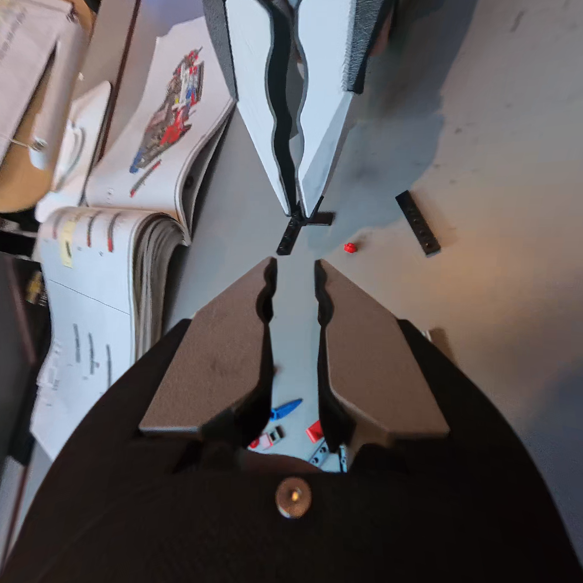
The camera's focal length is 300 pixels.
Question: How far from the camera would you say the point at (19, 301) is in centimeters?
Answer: 39.2 cm

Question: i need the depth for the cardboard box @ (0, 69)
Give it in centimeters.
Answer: 34.9 cm

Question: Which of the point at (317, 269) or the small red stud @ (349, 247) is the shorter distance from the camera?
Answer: the point at (317, 269)

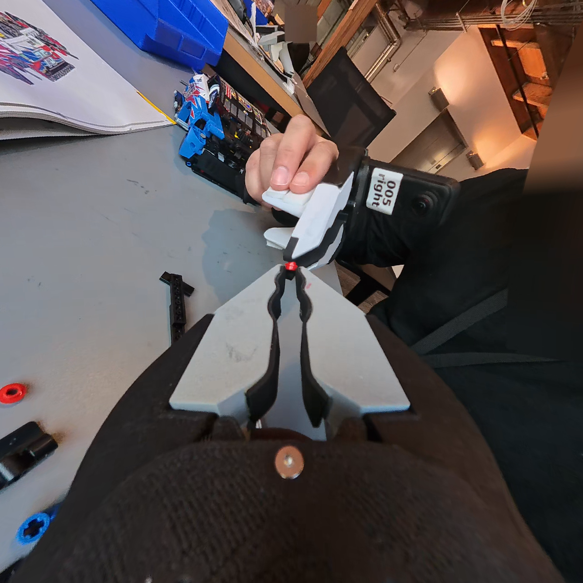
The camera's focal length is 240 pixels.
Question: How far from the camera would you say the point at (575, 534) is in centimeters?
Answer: 17.8 cm

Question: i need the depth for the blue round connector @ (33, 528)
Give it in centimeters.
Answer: 8.4 cm

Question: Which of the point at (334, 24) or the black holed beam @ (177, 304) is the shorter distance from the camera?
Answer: the black holed beam @ (177, 304)

